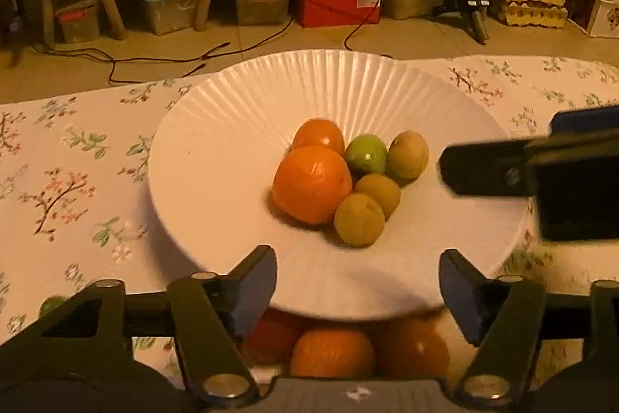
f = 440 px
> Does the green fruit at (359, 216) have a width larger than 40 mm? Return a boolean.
False
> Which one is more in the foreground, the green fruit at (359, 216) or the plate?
The green fruit
